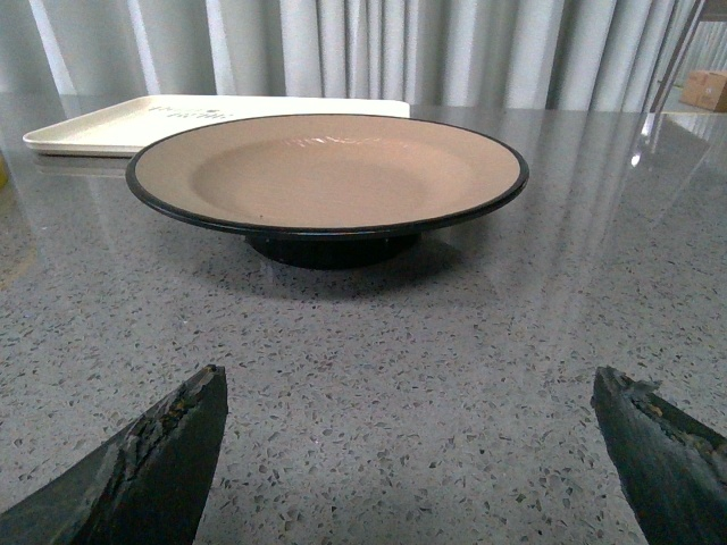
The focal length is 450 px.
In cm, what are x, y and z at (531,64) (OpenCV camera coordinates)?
(23.8, -30.4, 63.8)

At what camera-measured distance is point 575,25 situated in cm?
61.9

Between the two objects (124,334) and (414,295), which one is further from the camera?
(414,295)

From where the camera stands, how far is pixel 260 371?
0.171 meters

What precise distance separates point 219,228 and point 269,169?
14.3cm

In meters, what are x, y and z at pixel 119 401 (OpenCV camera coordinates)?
(-0.086, 0.043, 0.157)

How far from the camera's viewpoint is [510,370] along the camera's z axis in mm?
173

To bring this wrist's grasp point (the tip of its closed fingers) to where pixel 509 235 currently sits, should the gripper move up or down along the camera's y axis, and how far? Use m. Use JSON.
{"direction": "up", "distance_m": 0.049}

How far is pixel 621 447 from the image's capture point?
0.294ft

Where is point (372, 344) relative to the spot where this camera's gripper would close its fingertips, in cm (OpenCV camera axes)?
(-0.5, 0.5, 8.6)

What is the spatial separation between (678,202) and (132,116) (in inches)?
23.51

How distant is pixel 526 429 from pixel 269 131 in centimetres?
26.6

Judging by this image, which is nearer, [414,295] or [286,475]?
[286,475]

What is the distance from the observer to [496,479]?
0.434ft

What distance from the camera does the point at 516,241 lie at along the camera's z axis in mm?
273

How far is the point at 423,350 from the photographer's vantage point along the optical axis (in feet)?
0.601

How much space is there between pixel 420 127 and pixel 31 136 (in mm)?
368

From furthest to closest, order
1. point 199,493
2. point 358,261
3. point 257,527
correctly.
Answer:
1. point 358,261
2. point 257,527
3. point 199,493

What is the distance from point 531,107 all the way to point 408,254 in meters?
0.522

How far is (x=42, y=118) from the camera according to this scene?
0.568m

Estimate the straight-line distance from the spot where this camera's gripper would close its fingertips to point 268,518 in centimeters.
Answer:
5.9

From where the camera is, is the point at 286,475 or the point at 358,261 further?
the point at 358,261

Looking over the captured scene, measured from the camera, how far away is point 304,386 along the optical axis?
0.539ft

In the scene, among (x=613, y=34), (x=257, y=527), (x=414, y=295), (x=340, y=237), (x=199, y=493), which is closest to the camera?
(x=199, y=493)

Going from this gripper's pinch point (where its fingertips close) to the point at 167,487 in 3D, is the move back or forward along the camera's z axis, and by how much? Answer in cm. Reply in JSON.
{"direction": "back", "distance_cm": 2.3}

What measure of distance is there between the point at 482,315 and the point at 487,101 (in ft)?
1.883

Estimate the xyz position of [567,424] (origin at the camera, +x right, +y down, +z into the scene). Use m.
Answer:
(0.068, 0.049, 0.151)
